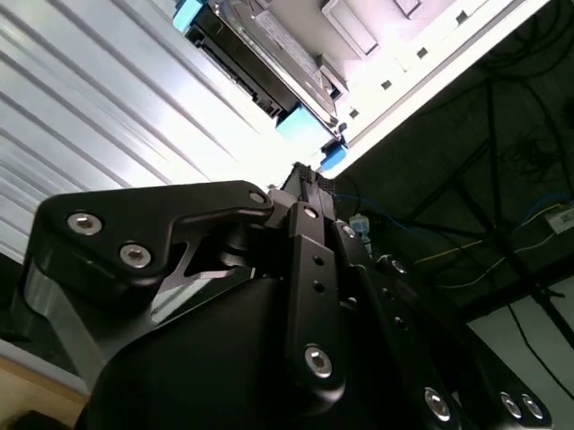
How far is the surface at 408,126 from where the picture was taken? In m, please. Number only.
1.194

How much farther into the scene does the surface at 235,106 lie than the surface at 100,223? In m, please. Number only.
0.281

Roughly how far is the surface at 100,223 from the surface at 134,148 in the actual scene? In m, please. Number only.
0.343

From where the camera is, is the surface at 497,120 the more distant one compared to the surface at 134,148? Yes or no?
Yes

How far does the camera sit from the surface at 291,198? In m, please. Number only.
0.142

